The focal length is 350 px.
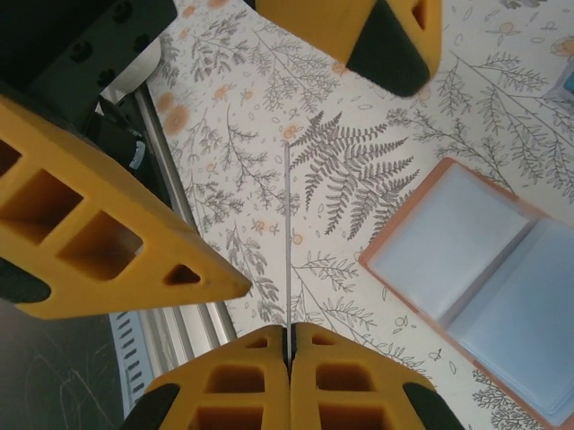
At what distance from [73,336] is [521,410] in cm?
42.9

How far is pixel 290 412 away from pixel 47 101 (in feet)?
0.34

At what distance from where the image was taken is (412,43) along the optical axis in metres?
0.08

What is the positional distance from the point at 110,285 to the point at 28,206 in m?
0.02

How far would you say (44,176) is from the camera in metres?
0.06

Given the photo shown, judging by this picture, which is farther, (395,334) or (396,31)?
(395,334)

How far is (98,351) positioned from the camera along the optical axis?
375mm

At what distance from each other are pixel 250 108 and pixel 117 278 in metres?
0.34

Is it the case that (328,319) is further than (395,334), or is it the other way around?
(328,319)

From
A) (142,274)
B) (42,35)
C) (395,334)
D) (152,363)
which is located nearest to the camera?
(142,274)

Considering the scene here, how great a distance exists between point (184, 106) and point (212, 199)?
142 millimetres

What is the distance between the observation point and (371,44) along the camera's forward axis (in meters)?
0.09

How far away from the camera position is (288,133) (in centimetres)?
34.5

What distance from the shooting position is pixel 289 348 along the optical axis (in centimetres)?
7.6

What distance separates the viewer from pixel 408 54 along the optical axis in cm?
8.2

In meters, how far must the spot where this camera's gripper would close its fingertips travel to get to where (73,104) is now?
0.10

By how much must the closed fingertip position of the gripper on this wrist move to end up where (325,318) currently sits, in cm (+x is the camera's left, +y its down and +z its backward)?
(-2.8, 4.7, -18.2)

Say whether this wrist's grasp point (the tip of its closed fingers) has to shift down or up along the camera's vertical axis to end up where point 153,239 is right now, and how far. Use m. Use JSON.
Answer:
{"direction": "up", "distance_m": 0.030}

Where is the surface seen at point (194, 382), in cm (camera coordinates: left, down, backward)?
(1.7, 3.1, -6.4)

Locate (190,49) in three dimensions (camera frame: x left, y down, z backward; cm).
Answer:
(12.7, -21.5, -45.7)

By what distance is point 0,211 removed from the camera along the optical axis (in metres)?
0.06

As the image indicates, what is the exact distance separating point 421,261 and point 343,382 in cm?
19.0

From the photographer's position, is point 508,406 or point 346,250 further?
point 346,250

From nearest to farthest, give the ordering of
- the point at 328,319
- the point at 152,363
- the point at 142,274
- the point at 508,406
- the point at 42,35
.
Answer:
the point at 142,274 < the point at 42,35 < the point at 508,406 < the point at 328,319 < the point at 152,363

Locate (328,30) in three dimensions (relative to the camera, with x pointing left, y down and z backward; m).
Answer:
(-0.011, -0.049, -0.095)

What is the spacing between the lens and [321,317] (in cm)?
27.7

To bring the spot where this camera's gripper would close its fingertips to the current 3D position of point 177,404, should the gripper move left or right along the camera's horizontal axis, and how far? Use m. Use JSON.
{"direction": "left", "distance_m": 0.019}
